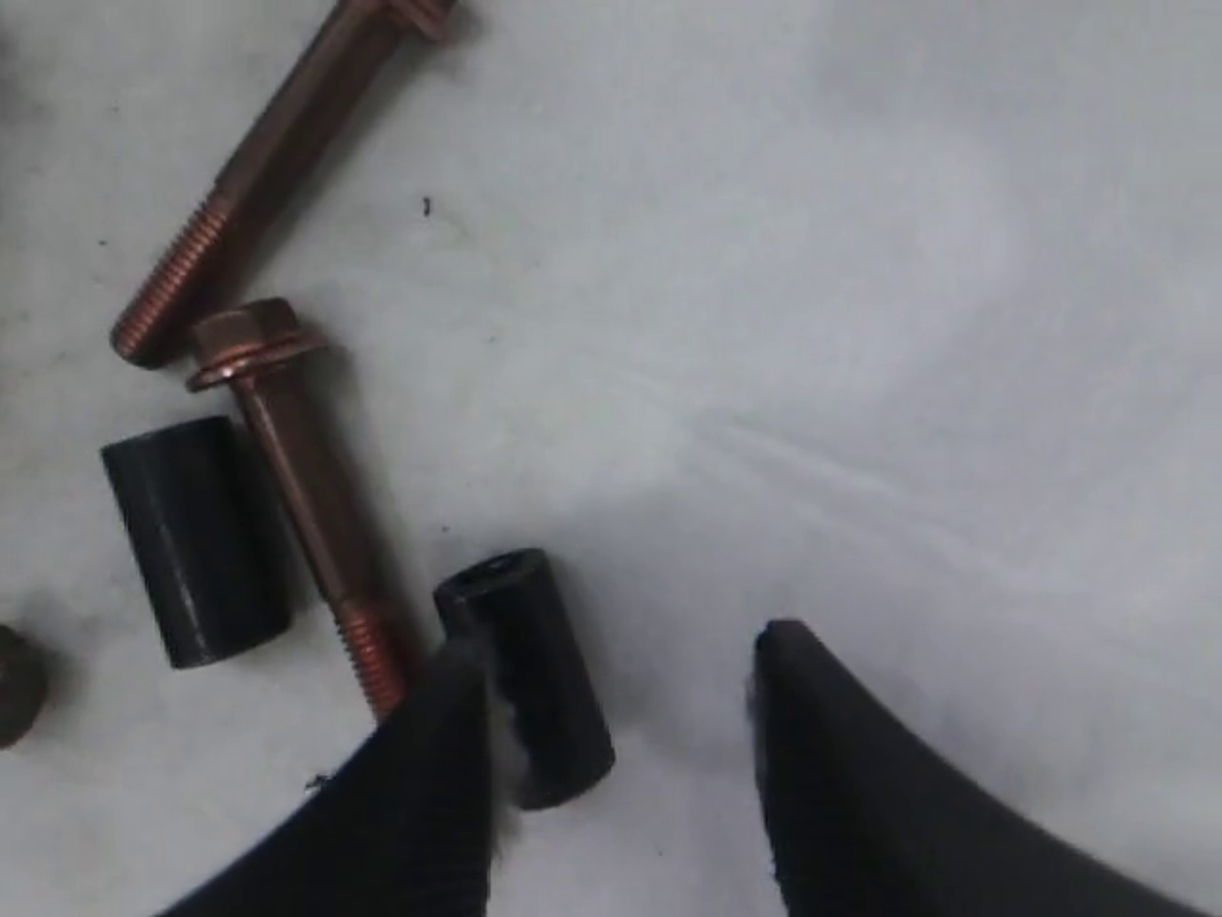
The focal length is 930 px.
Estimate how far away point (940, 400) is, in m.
0.138
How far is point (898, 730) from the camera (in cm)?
9.0
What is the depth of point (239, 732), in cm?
14.4
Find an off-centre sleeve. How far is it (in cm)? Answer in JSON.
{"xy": [527, 679], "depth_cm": 12.9}
